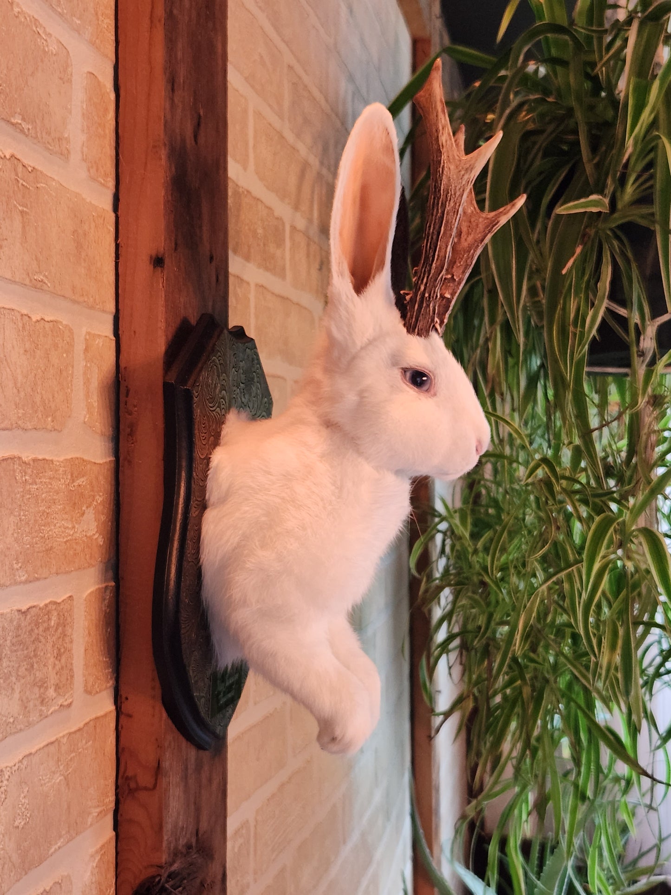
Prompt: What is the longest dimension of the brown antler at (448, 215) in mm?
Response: 159mm

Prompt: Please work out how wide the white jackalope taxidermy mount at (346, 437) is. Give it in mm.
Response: 136mm

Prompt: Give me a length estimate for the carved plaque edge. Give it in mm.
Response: 240mm

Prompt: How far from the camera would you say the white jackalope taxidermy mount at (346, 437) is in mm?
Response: 574mm

